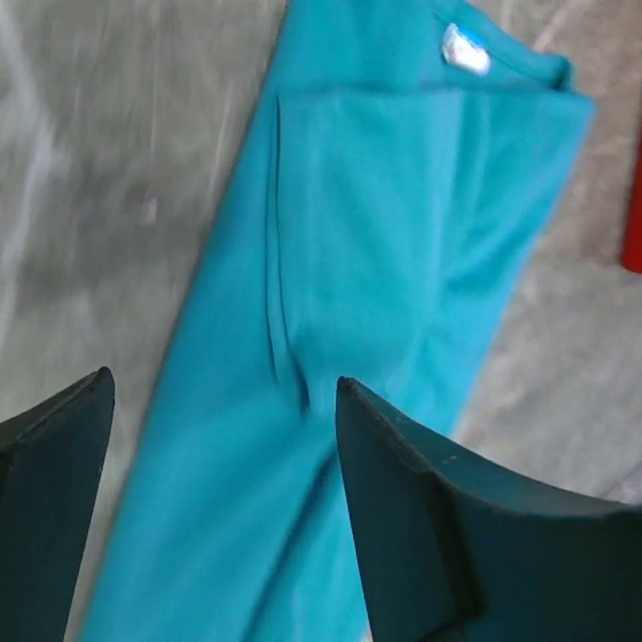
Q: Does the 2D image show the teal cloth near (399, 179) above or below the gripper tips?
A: above
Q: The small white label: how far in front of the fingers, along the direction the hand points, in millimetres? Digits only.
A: 180
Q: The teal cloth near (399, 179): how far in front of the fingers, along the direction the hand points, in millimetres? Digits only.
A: 127
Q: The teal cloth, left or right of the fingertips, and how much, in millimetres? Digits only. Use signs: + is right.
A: 77
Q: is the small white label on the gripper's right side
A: yes
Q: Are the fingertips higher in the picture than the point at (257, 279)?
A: no
